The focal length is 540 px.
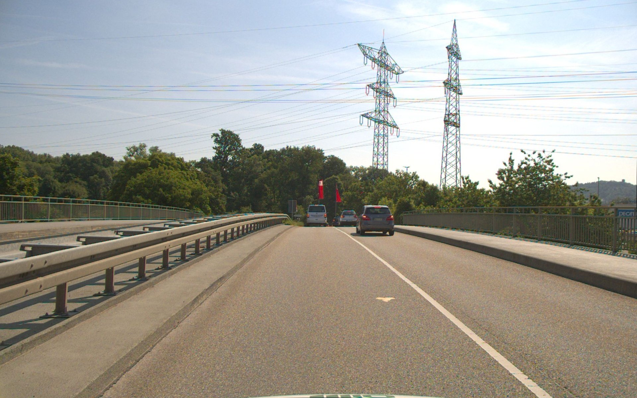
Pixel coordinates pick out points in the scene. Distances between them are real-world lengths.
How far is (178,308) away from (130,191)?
56.1 meters

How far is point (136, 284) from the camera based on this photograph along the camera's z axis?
25.2ft

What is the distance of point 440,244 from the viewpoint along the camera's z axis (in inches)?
788

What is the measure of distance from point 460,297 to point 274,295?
2.95 metres

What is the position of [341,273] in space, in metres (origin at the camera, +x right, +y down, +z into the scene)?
(0.37, 1.55, 11.25)

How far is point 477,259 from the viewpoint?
1468 cm

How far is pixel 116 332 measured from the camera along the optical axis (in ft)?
17.5

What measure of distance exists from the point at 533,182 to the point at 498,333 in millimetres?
37804

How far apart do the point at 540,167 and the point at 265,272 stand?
1428 inches

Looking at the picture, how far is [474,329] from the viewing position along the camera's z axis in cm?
645

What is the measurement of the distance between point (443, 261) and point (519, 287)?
4.28 m

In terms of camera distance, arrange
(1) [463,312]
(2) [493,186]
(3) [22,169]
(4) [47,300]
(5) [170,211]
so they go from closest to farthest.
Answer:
(4) [47,300] < (1) [463,312] < (3) [22,169] < (2) [493,186] < (5) [170,211]

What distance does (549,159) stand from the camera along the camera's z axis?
4119 cm

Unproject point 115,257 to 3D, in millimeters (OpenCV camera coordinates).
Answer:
(-2337, 663, 6028)

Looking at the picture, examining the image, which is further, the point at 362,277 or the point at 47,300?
the point at 362,277

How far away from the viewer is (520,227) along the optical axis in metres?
21.9

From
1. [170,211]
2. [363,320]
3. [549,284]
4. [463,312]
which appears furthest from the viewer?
[170,211]

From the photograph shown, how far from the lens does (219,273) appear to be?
982cm

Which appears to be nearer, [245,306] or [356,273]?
[245,306]

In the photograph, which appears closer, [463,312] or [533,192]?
[463,312]

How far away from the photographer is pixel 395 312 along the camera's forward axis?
732 cm

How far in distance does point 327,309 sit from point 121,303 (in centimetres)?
269

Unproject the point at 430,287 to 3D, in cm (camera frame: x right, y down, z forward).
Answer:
(191, 156, 956)
